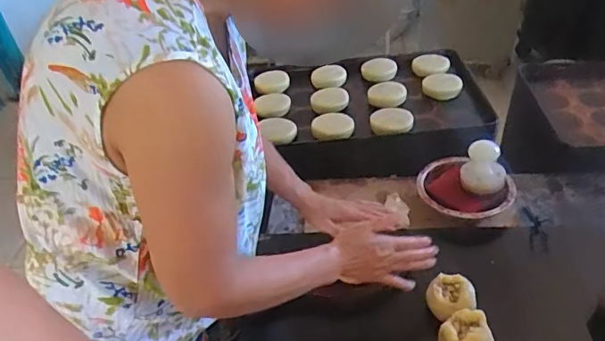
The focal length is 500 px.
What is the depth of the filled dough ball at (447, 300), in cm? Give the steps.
Opposite edges: (425, 297), (476, 298)
Actual span ≈ 8.2 cm
Span in pixels = √((476 - 425)² + (298 - 297)²) = 51 px
Distance from the camera = focal length · actual span / span in pixels = 500 · 8.2 / 51 = 80.4 cm
